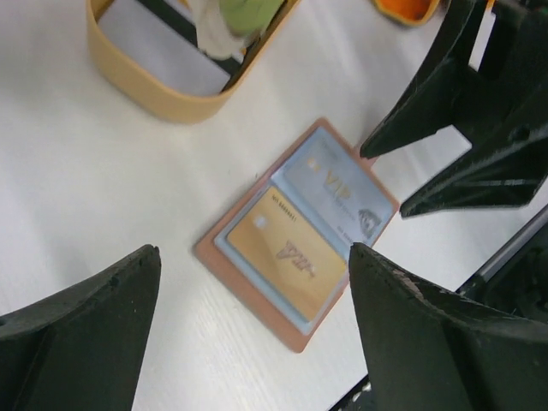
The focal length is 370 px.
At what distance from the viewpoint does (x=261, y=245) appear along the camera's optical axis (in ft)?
0.834

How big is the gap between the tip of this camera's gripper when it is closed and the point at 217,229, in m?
0.104

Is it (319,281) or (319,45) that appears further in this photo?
(319,45)

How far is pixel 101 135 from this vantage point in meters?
0.227

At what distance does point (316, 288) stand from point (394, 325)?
0.554 ft

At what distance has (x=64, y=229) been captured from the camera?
0.679ft

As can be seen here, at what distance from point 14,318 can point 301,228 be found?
0.210 metres

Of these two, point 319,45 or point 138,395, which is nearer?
point 138,395

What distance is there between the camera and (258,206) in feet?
0.853

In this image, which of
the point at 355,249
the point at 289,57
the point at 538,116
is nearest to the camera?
the point at 355,249

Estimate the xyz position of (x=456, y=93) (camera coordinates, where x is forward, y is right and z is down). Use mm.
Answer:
(265, 128, -79)

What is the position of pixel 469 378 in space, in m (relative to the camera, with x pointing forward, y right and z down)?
(0.066, 0.034, 0.030)

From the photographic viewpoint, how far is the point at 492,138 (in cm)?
21.0

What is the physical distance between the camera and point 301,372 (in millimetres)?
257

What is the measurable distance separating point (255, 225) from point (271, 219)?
0.013 meters

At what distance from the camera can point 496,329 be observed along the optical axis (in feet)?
0.220

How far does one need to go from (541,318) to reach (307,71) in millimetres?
334

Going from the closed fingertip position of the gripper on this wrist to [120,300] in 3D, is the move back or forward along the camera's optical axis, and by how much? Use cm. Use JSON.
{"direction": "back", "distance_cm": 4.7}

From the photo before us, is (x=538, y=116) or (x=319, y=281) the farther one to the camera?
(x=319, y=281)

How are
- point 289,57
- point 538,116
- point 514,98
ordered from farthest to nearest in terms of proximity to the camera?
point 289,57, point 514,98, point 538,116

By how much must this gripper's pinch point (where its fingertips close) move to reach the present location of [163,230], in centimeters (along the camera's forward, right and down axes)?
(8.4, -6.2, -0.3)

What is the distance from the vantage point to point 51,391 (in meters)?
0.068

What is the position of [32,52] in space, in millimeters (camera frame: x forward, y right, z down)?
(218, -148, -94)

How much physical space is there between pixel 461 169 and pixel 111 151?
21.3 cm

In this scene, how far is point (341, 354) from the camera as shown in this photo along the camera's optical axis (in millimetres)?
275

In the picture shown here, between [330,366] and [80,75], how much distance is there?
0.857 ft

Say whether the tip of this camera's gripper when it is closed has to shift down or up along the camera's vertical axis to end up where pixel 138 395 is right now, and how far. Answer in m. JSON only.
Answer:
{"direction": "down", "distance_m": 0.090}
